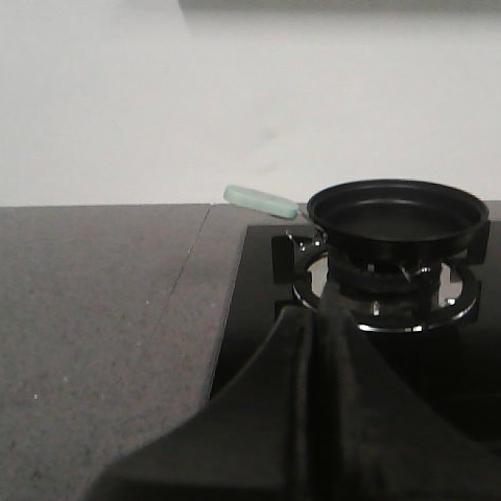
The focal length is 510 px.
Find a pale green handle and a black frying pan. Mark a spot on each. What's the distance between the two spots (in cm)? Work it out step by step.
Pale green handle: at (244, 197), depth ≈ 41.6 cm
Black frying pan: at (379, 219), depth ≈ 52.5 cm
Gap in the image plane ≈ 12.3 cm
Depth gap = 52.5 - 41.6 = 10.9 cm
Distance = √(gap in the image plane² + depth gap²) = √(12.3² + 10.9²) = 16.4 cm
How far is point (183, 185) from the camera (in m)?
0.737
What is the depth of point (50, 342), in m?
0.423
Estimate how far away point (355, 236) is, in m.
0.412
